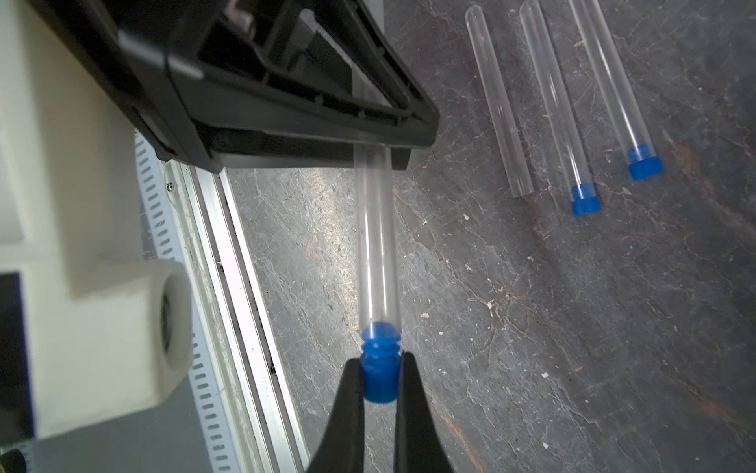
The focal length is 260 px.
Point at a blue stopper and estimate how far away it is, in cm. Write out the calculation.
Location: (382, 358)
Edges: (360, 362), (400, 362)
Span in the image = 400 - 360 = 40 px
True span ≈ 1.3 cm
Distance = focal length × true span / span in the image = 260 × 1.3 / 40 = 8.4 cm
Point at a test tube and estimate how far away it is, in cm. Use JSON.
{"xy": [628, 122], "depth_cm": 18.8}
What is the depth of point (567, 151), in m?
0.20
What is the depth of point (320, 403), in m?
0.27
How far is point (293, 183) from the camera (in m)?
0.27
